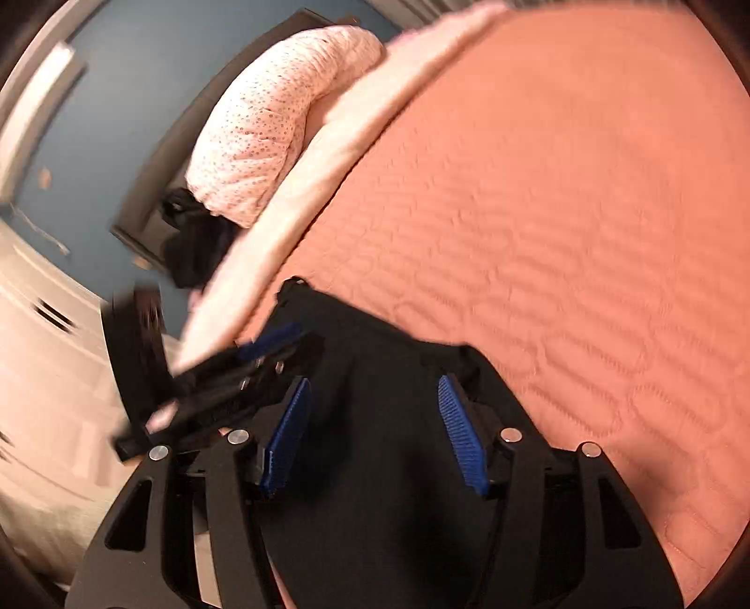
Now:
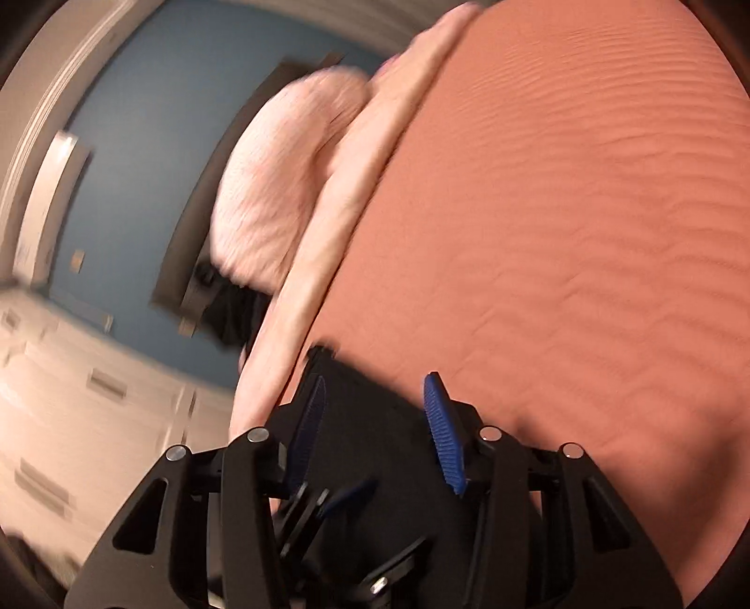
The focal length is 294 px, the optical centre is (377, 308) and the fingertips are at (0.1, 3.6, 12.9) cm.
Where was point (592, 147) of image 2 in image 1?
[616, 138]
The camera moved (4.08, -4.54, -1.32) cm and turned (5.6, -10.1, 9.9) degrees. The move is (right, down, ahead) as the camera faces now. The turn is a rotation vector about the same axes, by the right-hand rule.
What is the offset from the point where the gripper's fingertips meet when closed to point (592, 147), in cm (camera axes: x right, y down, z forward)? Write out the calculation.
Same point in image 1: (616, 138)
Lens distortion: too large to triangulate
Estimated depth ≈ 14.9 cm
Right of the camera ≈ 16.1 cm
Down from the camera ≈ -12.1 cm
From the fingertips = (right, down, depth) − fingertips = (16.1, -12.1, 14.9) − (0.1, 3.6, 12.9) = (16.0, -15.7, 2.0) cm
Is that point where the fingertips would close? no
